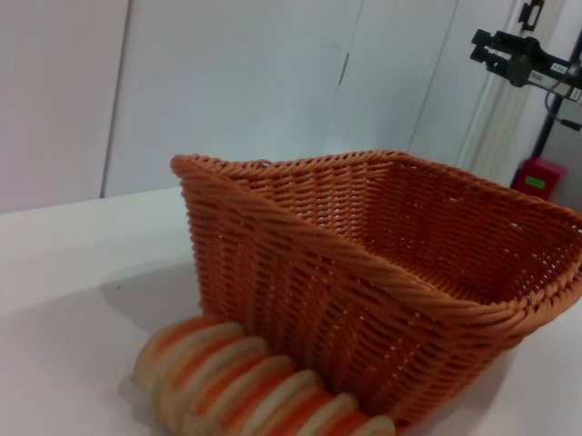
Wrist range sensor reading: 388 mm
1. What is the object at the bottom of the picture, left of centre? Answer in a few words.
A loaf of bread
2. In this picture, how far from the camera is the point located at (524, 54)?
696 mm
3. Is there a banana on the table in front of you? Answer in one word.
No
4. What's the distance between point (79, 34) and the basket located at (365, 272)?
293 mm
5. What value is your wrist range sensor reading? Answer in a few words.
388 mm
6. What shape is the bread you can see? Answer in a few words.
Long and rounded, with ridges
